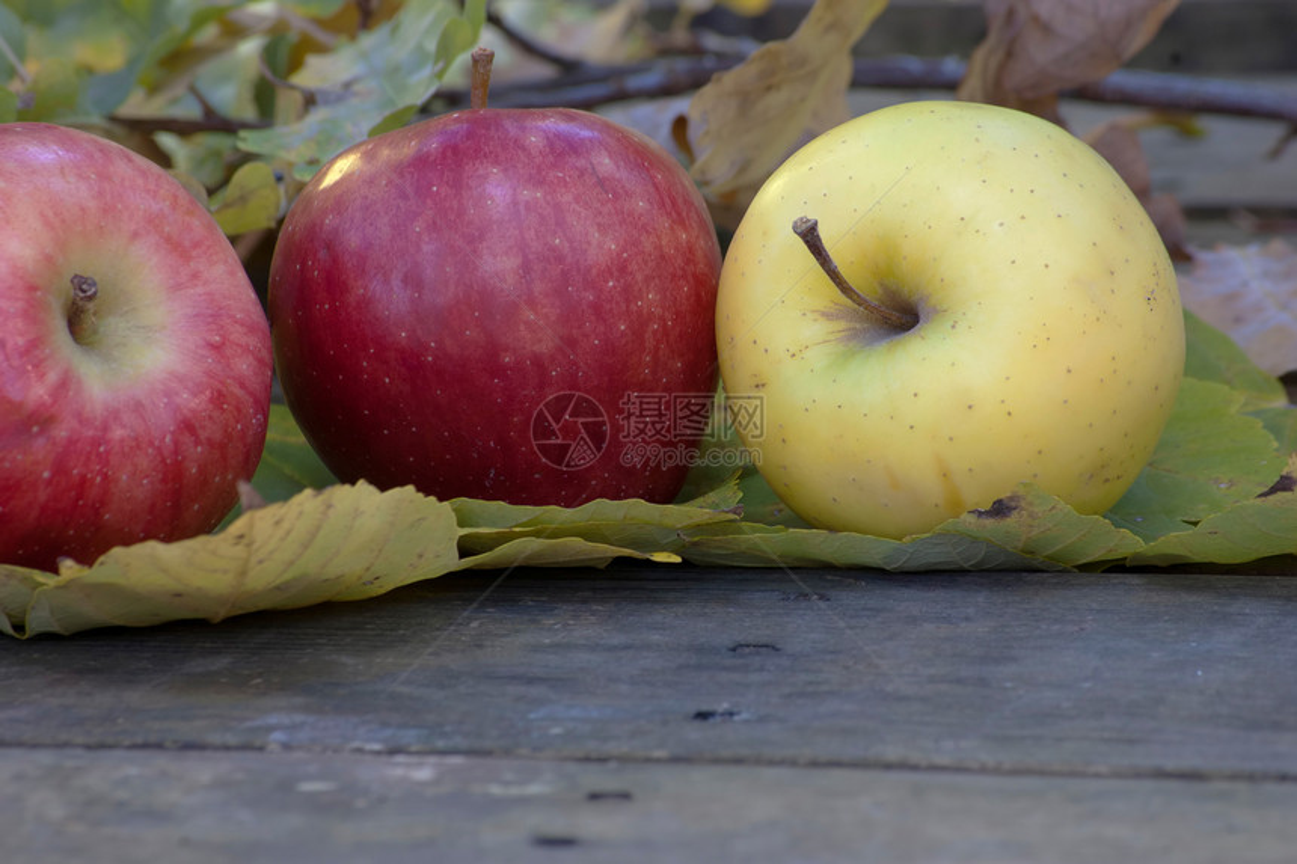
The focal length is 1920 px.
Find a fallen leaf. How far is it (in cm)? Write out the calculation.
Position in the image: (1199, 463)
Edge pixels: (1128, 530), (1249, 415)
Apparent size = sqrt((1249 - 1128)^2 + (530 - 415)^2) = 167 px
True size ≈ 2.9 cm
Distance = focal length * true size / apparent size = 1920 * 2.9 / 167 = 33.3 cm
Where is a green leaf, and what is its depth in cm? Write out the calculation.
Position in the image: (849, 549)
Edge pixels: (686, 543), (1067, 567)
Apparent size = sqrt((1067 - 686)^2 + (567 - 543)^2) = 382 px
True size ≈ 6.0 cm
Distance = focal length * true size / apparent size = 1920 * 6.0 / 382 = 30.2 cm
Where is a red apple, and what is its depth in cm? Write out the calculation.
Position in the image: (499, 308)
Edge pixels: (269, 299), (712, 321)
Apparent size = sqrt((712 - 269)^2 + (321 - 299)^2) = 444 px
True size ≈ 7.4 cm
Distance = focal length * true size / apparent size = 1920 * 7.4 / 444 = 32.0 cm
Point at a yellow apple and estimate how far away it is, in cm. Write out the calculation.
Position in the image: (952, 327)
Edge pixels: (717, 332), (1178, 305)
Apparent size = sqrt((1178 - 717)^2 + (332 - 305)^2) = 462 px
True size ≈ 7.4 cm
Distance = focal length * true size / apparent size = 1920 * 7.4 / 462 = 30.8 cm
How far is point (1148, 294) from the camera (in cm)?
30.6
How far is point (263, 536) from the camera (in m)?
0.27
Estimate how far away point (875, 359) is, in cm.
30.7
